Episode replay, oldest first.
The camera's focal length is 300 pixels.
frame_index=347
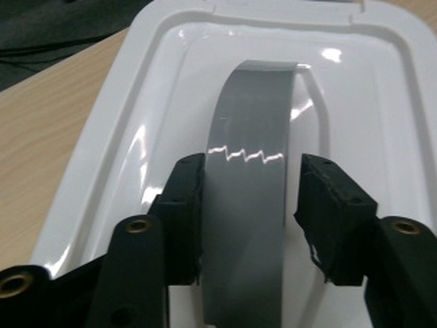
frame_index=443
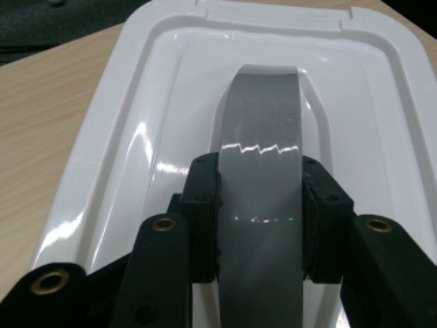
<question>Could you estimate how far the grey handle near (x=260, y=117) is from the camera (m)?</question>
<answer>0.10 m</answer>
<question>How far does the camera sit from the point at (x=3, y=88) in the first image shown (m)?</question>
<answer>1.19 m</answer>
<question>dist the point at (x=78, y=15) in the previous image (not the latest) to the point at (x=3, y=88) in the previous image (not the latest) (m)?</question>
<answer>0.46 m</answer>
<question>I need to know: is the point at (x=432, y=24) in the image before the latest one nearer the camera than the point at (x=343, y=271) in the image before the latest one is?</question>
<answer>nope</answer>
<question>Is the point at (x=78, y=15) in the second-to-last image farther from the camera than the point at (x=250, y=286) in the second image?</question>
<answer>yep</answer>
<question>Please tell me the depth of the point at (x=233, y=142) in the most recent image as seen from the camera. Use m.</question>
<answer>0.10 m</answer>
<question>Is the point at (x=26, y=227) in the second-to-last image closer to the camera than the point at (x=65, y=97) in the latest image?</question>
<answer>yep</answer>
